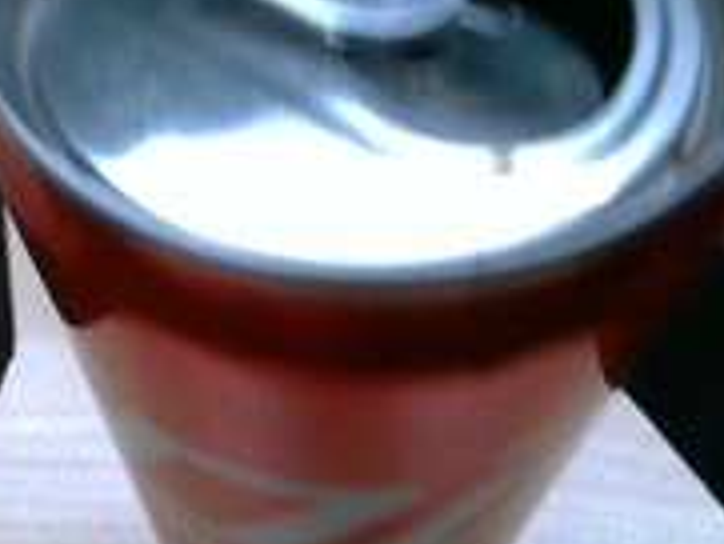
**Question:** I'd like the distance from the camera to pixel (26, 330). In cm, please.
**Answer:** 20.2 centimeters

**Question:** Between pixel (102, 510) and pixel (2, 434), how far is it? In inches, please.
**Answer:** 1.2 inches

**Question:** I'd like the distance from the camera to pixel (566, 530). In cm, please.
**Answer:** 18.7 centimeters

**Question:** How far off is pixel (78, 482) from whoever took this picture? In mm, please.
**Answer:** 184 millimeters

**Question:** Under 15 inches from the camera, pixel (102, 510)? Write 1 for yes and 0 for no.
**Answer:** 1

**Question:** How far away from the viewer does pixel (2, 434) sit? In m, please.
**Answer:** 0.188 meters

